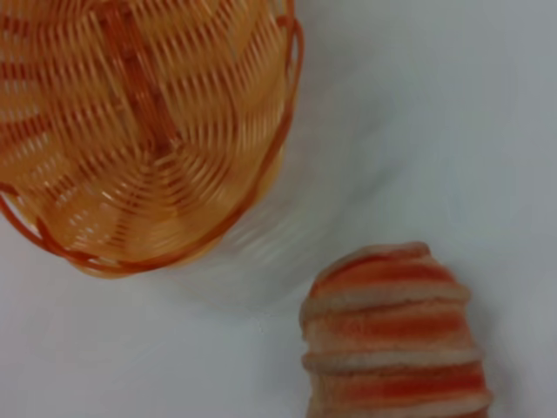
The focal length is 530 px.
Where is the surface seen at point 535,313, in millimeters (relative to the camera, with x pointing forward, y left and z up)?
(206, -97, -40)

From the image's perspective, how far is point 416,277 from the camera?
181 mm

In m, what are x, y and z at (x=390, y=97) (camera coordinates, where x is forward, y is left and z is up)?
(0.232, -0.047, 0.050)

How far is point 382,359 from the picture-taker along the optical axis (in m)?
0.168

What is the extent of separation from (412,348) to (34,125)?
16.8cm

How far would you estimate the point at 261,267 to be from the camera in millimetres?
215

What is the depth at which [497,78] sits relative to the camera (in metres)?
0.232

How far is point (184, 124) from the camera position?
0.222 m

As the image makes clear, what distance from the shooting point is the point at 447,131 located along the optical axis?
0.745 feet

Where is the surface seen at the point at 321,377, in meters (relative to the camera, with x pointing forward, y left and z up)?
(0.174, -0.012, -0.055)

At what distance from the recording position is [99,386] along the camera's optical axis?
207mm

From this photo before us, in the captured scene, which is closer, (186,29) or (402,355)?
(402,355)

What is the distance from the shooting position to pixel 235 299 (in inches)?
8.38

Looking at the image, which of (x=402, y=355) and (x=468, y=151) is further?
(x=468, y=151)

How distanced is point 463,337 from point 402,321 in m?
0.023

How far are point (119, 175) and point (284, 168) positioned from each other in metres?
0.068

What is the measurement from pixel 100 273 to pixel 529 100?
0.188 metres

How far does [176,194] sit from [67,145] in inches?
1.95

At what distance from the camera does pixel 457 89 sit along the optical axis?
9.13 inches

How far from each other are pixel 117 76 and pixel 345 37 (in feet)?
0.337
